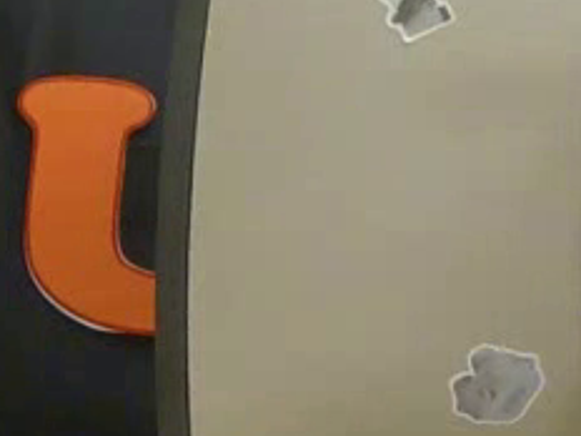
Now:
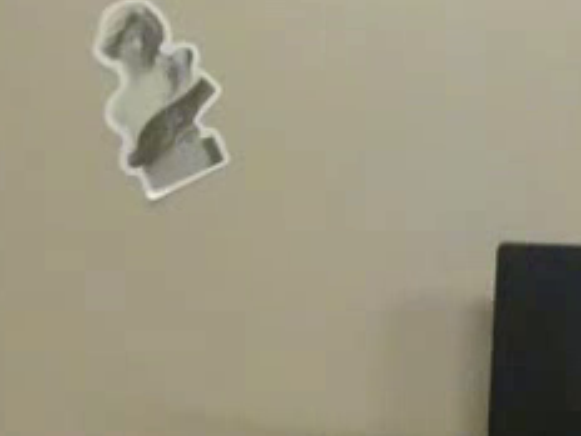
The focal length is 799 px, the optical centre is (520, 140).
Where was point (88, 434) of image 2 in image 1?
[343, 209]
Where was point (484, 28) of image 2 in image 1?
out of view
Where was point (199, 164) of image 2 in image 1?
[433, 31]
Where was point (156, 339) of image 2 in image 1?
[400, 140]
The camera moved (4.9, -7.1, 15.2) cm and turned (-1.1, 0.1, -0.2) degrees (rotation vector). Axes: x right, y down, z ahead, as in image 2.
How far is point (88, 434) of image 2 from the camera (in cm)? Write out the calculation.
Same point in image 1: (343, 209)
Lens distortion: too large to triangulate
Estimated depth ≈ 19.9 cm
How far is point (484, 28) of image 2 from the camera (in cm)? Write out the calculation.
Same point in image 1: out of view, so can't triangulate
Estimated depth ≈ 22.4 cm
